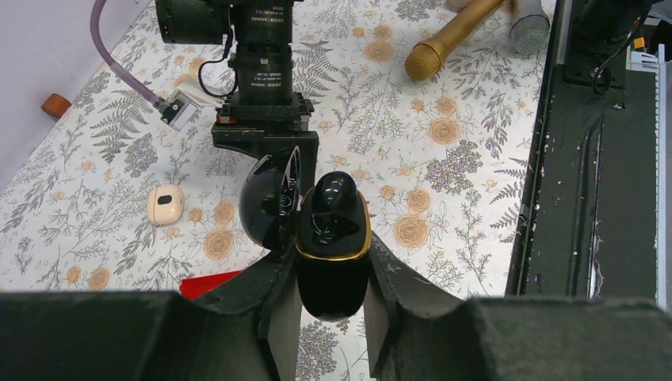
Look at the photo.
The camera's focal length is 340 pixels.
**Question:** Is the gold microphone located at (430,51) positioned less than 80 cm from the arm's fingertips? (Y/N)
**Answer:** Y.

